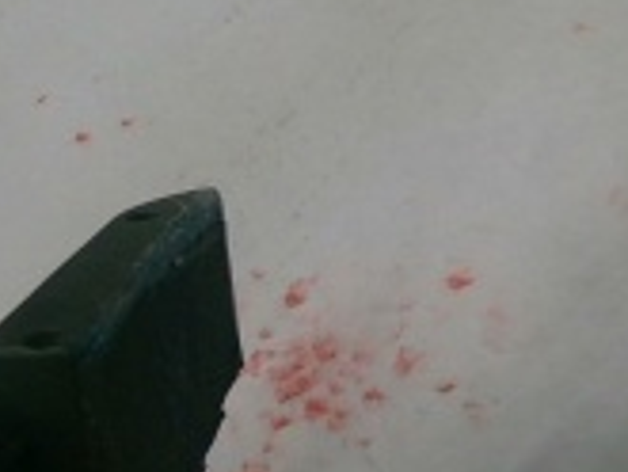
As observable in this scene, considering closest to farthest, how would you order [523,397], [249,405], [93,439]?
[93,439], [523,397], [249,405]

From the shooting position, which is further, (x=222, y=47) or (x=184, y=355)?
(x=222, y=47)

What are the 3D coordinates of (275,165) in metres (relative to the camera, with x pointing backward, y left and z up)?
(-0.183, 0.007, 0.015)

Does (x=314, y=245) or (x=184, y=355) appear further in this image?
(x=314, y=245)

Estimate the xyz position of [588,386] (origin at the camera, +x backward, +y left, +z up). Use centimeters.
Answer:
(-12.6, -4.4, -2.4)

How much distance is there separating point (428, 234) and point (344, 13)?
0.237ft

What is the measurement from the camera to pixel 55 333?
8.0cm

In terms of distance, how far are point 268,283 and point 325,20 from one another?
74 mm

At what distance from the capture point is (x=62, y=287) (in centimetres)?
8.9

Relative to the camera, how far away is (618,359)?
127 millimetres

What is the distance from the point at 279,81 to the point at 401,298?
7.1 cm

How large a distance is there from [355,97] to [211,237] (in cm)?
8.8

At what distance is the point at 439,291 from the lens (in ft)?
0.487

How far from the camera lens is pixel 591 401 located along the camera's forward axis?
125 millimetres

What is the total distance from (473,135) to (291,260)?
1.75 inches

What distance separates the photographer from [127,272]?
9.1 cm

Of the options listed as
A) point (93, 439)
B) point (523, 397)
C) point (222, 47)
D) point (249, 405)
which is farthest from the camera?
point (222, 47)

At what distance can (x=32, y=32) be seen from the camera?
0.252m

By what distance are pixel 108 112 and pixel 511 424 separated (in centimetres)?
13.4

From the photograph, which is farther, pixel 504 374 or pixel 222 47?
pixel 222 47

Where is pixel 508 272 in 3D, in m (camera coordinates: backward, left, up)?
(-0.145, -0.035, -0.006)

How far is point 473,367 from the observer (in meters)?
0.137

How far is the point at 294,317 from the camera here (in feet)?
0.519
